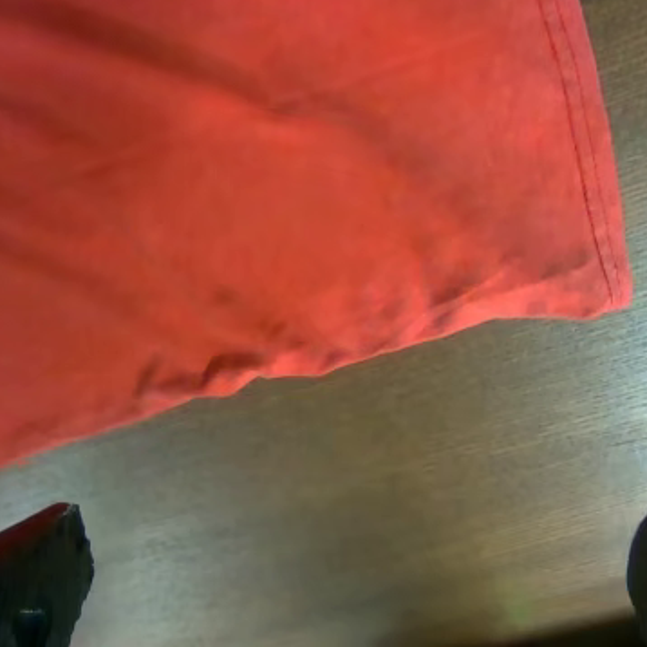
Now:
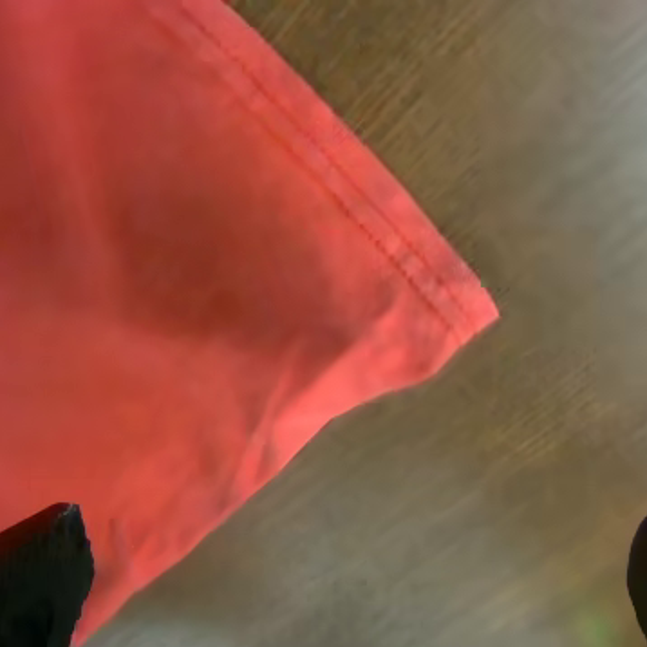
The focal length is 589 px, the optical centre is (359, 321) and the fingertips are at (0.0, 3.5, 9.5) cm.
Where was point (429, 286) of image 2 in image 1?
[609, 266]
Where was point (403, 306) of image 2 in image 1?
[591, 269]
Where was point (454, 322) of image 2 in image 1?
[614, 293]
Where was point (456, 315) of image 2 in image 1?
[616, 290]
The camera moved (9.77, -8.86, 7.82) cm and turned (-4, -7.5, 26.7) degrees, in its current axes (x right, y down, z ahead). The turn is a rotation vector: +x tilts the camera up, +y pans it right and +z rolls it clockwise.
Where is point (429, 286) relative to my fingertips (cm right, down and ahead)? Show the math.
Same point in image 1: (609, 266)
Lens distortion: small
Without the rotation = (609, 266) rotated by (4, 7.5, -26.7) degrees = (641, 87)
Parallax in x = 641 − 429 = 212 px
Pixels from centre = 641 − 359 = 282 px
Depth = (focal length × move right − pixels from centre × move ahead) / parallax = (589 × 9.77 − 282 × 7.82) / 212 = (5754.53 − 2205.24) / 212 = 3549.29 / 212 = 16.7 cm
Right of the camera = (x − centre x) × depth / focal length = (429 − 359) × 16.7 / 589 = 2.0 cm
Down from the camera = (y − centre y) × depth / focal length = (286 − 321) × 16.7 / 589 = -1.0 cm
From the fingertips = (right, down, depth) − fingertips = (2.0, -1.0, 16.7) − (0.0, 3.5, 9.5) = (2.0, -4.5, 7.2) cm
Between the fingers? no
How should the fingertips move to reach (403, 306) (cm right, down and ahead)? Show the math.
Same point in image 1: (591, 269)
Lens distortion: small
Without the rotation = (591, 269) rotated by (4, 7.5, -26.7) degrees = (624, 99)
Parallax in x = 624 − 403 = 221 px
Pixels from centre = 624 − 359 = 265 px
Depth = (focal length × move right − pixels from centre × move ahead) / parallax = (589 × 9.77 − 265 × 7.82) / 221 = (5754.53 − 2072.3) / 221 = 3682.23 / 221 = 16.7 cm
Right of the camera = (x − centre x) × depth / focal length = (403 − 359) × 16.7 / 589 = 1.2 cm
Down from the camera = (y − centre y) × depth / focal length = (306 − 321) × 16.7 / 589 = -0.4 cm
From the fingertips = (right, down, depth) − fingertips = (1.2, -0.4, 16.7) − (0.0, 3.5, 9.5) = (1.2, -3.9, 7.2) cm
Between the fingers? no
